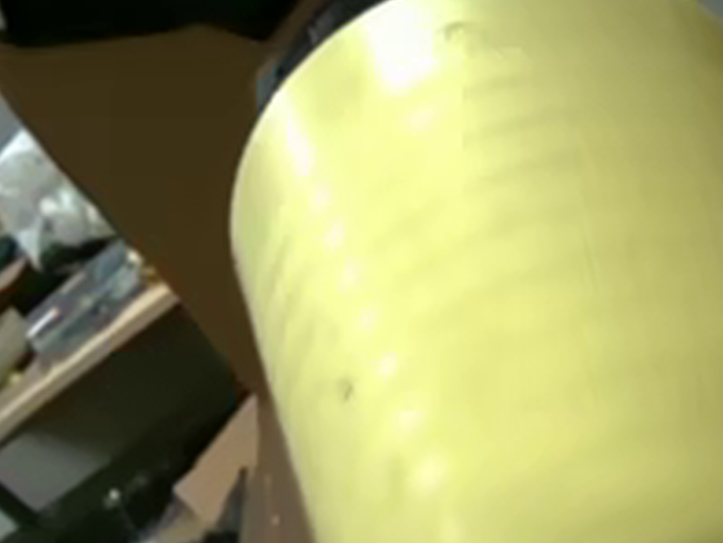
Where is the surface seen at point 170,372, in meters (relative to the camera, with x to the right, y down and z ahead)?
(-0.361, 0.203, 2.436)

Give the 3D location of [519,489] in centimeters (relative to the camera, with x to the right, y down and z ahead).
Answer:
(1.3, 1.8, 9.9)

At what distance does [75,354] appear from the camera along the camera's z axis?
2109mm

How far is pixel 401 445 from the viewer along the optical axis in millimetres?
110

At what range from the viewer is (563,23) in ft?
0.440

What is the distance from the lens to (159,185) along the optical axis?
1.035 meters

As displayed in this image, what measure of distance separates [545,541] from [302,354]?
0.137 ft

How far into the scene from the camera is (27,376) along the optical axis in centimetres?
220.8

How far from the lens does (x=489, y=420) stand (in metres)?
0.104

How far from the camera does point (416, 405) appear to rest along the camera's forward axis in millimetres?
110

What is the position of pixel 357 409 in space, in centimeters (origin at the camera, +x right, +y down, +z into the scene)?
(0.0, 1.3, 11.7)

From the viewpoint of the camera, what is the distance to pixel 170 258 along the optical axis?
1064 mm

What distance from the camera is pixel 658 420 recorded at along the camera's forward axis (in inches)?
3.85
